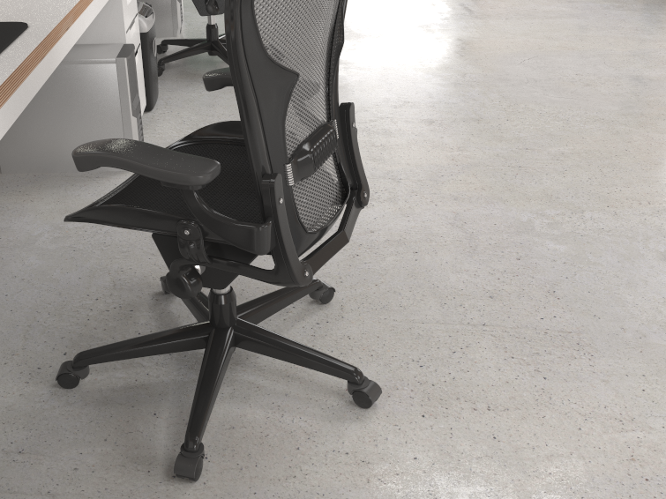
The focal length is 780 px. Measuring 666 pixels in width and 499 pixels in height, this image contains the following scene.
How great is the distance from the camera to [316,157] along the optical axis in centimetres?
157

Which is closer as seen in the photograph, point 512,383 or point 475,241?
point 512,383

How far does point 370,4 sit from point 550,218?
11.5 feet

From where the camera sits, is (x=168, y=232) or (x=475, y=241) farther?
(x=475, y=241)

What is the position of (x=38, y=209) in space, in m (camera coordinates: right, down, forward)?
(-1.05, -0.14, 2.74)

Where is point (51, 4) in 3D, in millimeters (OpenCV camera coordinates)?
(-803, -699, 2164)

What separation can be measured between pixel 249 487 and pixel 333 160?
73cm

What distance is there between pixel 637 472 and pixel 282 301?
92 centimetres

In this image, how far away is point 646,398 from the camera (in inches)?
75.8

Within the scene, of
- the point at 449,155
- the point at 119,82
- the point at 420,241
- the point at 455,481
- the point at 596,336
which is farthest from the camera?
the point at 449,155

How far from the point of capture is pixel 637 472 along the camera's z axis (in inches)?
67.6

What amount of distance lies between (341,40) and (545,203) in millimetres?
1458

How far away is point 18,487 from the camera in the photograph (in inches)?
63.7

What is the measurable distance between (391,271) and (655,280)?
0.79 m

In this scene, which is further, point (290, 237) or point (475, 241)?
point (475, 241)

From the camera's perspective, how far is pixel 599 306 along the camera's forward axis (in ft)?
7.45

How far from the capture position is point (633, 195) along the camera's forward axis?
9.60ft

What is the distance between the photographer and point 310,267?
1.56 m

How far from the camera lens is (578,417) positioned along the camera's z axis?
73.3 inches

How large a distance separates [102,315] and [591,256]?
1.51 metres

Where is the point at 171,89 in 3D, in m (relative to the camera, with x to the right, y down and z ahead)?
(-0.83, -0.82, 3.95)

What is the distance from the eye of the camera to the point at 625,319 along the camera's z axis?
2.22m

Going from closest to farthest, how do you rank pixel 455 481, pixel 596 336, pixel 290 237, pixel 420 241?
pixel 290 237 < pixel 455 481 < pixel 596 336 < pixel 420 241
